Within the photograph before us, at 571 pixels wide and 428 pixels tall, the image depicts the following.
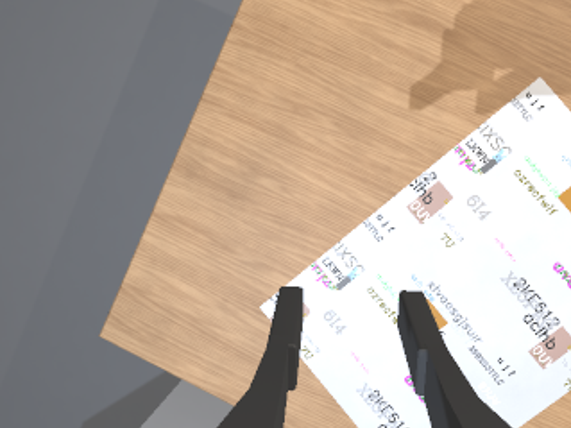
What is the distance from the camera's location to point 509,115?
15.52 inches

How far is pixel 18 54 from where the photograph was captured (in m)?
1.34

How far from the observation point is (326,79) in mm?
417

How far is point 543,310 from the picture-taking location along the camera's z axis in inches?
16.03

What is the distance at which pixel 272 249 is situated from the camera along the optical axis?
0.44 meters
